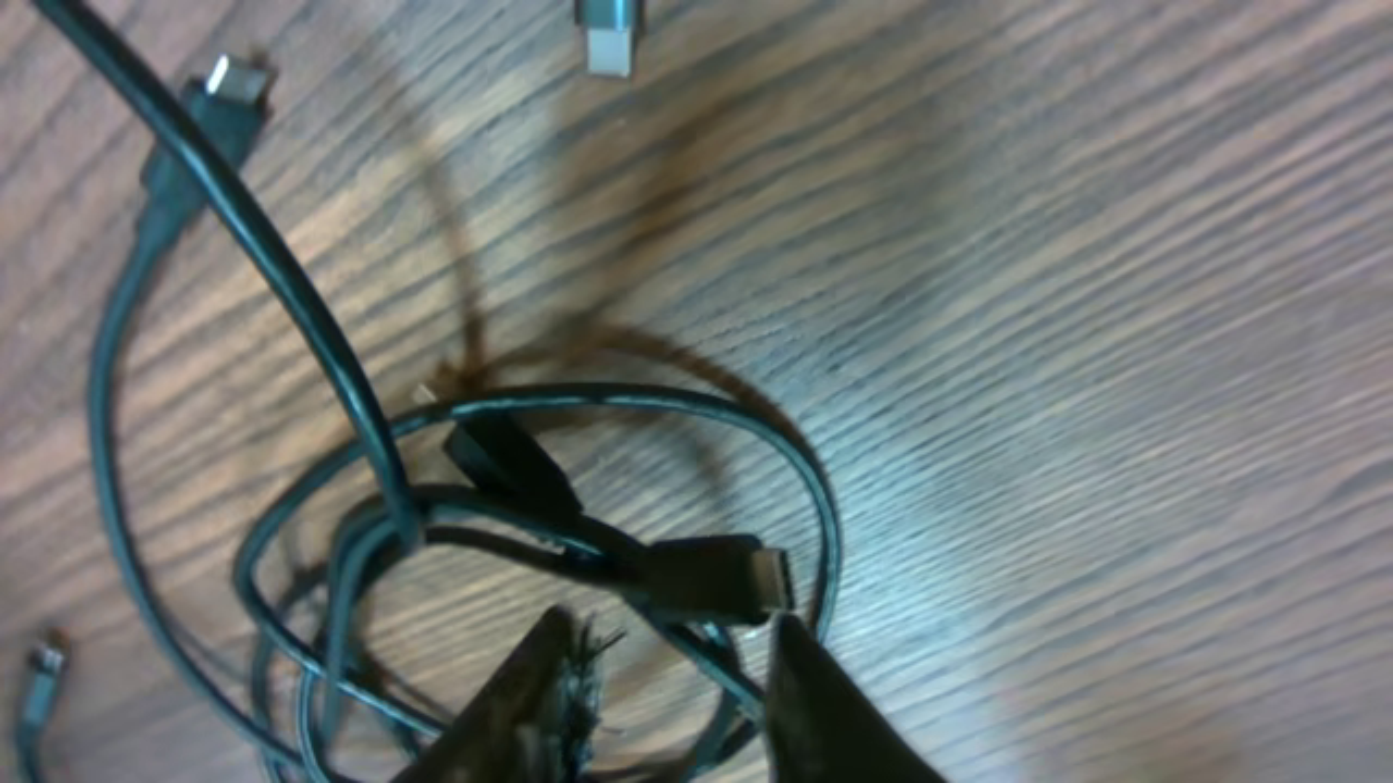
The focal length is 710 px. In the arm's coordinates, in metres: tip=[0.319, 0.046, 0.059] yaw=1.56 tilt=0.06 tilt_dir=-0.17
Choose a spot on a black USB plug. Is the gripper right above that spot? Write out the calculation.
Black USB plug: at (719, 583)
Where the gripper would land: (690, 606)
Error right in the image: about 0.004 m
Error up in the image: about 0.007 m
Image right, in the arm's axes = (cos(yaw), sin(yaw)) = (cos(1.56), sin(1.56)) = (0.011, 1.000)
Image up, in the arm's axes = (-sin(yaw), cos(yaw)) = (-1.000, 0.011)
Move = error right * image right + error up * image up = 0.004 * (0.011, 1.000) + 0.007 * (-1.000, 0.011) = (-0.007, 0.004) m
New position = tip + move = (0.319, 0.046) + (-0.007, 0.004) = (0.312, 0.050) m
Distance to move = sqrt((-0.007)^2 + 0.004^2) = 0.008 m
Lined up (within 0.02 m)? 0.008 < 0.02, so yes
